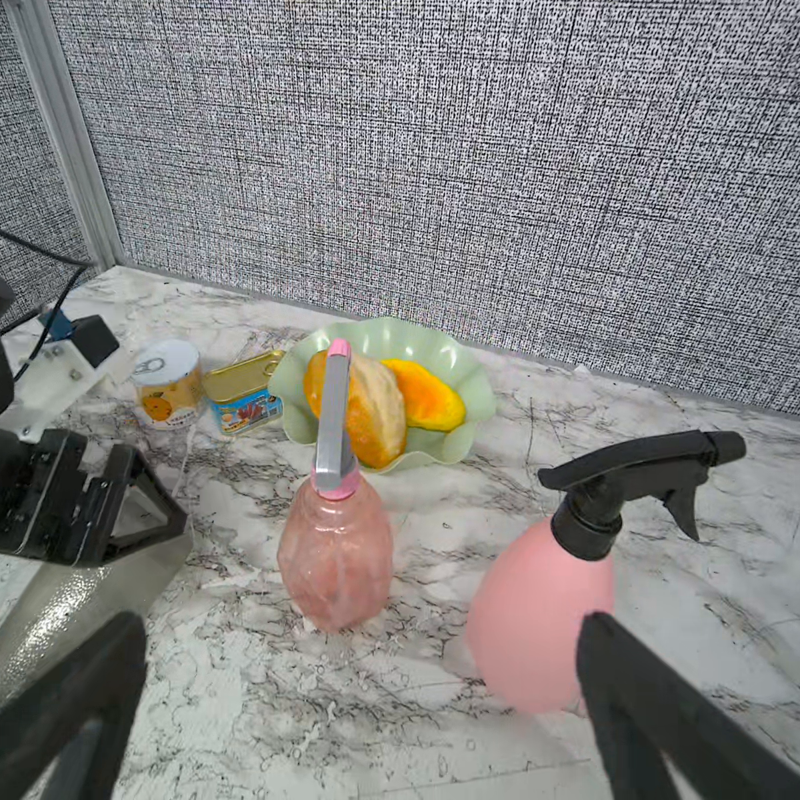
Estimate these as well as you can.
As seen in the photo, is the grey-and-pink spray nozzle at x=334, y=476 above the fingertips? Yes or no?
yes
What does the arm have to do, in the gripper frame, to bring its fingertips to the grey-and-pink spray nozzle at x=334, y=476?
left: 0.8 in, down: 2.6 in and forward: 5.7 in
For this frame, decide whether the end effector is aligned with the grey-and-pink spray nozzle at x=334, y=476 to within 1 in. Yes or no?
no
